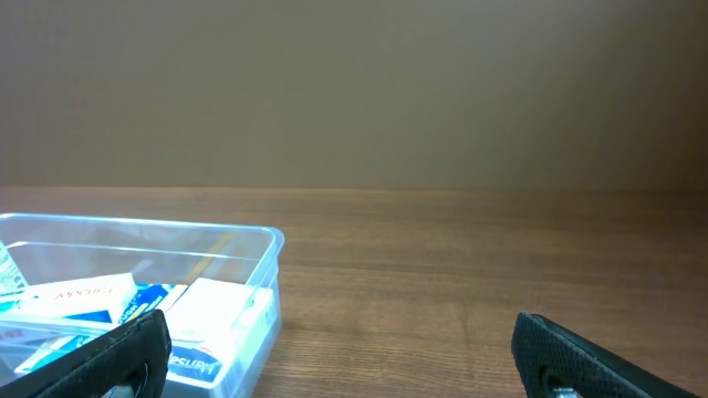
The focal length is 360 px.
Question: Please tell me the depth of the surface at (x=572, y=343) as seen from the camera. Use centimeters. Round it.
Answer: Approx. 7 centimeters

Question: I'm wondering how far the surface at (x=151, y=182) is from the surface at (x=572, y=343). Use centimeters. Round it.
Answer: Approx. 73 centimeters

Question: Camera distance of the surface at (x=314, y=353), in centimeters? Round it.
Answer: Approx. 32 centimeters

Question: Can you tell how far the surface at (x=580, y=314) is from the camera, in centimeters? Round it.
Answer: Approx. 35 centimeters

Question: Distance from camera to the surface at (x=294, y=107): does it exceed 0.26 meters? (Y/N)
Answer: Y

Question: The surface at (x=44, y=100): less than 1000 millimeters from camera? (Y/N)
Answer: Y

